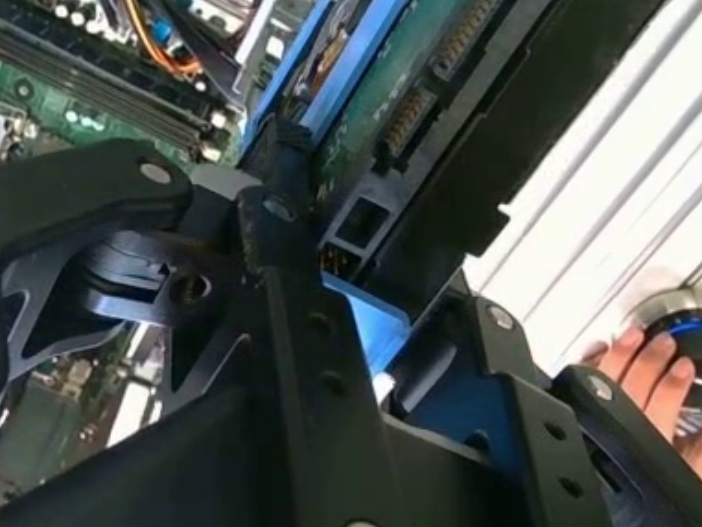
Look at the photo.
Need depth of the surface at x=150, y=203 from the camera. Around 10.4 cm.
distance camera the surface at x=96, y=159 Roughly 10.6 cm from the viewpoint.
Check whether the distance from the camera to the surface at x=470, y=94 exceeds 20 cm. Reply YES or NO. NO
